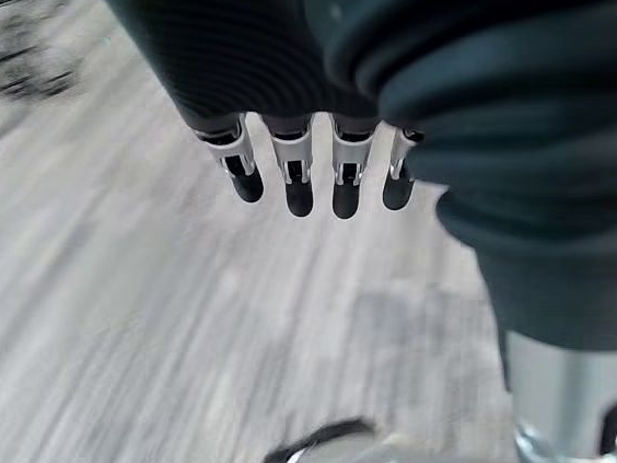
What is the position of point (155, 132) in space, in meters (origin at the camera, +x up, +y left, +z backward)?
(0.188, 0.293, -0.689)

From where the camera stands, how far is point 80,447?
458 millimetres

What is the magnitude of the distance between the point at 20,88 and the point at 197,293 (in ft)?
1.810

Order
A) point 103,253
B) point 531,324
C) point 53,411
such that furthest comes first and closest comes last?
point 103,253
point 53,411
point 531,324

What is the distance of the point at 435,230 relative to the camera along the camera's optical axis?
2.154ft

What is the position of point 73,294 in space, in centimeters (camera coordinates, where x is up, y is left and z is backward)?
(-9.9, 35.9, -54.2)

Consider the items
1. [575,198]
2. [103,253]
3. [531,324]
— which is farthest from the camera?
[103,253]

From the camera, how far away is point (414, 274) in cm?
61.0

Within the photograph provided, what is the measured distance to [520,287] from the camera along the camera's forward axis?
0.218ft

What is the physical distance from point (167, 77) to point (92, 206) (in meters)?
0.625

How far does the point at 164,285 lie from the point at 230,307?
0.111m

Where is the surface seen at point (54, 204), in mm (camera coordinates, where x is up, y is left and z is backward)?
(44, 425, -602)

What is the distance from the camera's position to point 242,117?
0.112 m

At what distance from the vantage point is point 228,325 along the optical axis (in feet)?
1.779

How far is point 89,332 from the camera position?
20.55 inches

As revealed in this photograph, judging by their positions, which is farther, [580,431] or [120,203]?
[120,203]

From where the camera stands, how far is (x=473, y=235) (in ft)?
0.225

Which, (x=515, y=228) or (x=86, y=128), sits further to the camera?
(x=86, y=128)

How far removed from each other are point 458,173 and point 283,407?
519 millimetres

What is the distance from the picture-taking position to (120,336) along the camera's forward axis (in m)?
0.523

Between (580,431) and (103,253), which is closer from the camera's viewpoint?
(580,431)

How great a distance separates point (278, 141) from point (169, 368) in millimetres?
481

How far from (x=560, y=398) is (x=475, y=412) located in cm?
54.9
